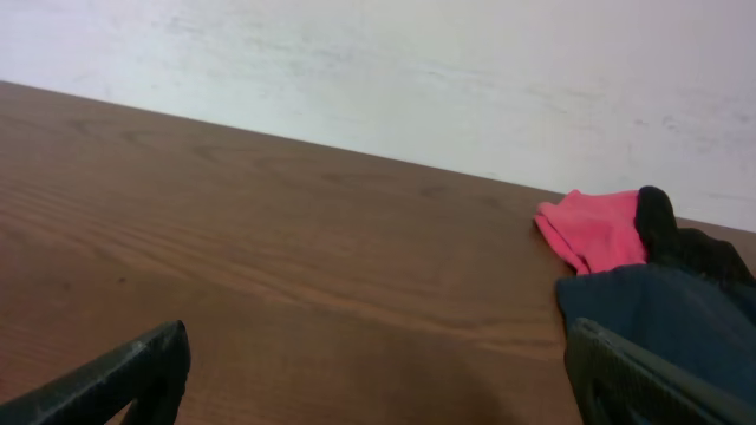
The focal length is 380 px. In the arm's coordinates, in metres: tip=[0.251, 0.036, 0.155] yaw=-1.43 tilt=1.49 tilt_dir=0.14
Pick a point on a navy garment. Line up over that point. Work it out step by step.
Navy garment: at (650, 301)
Where the gripper would land: below the picture
Offset right in the picture ≈ 0.249 m
Offset up in the picture ≈ 0.183 m
Picture right, in the arm's axes = (cos(yaw), sin(yaw)) = (cos(-1.43), sin(-1.43)) = (0.140, -0.990)
Picture up, in the arm's axes = (-sin(yaw), cos(yaw)) = (0.990, 0.140)
Move = offset right × picture right + offset up × picture up = 0.249 × (0.140, -0.990) + 0.183 × (0.990, 0.140) = (0.216, -0.221) m
Target = tip + move = (0.251, 0.036) + (0.216, -0.221) = (0.467, -0.185) m
Distance to move = √(0.216² + (-0.221)²) = 0.309 m
Already lined up (within 0.02 m)? 0.309 ≥ 0.02, so no
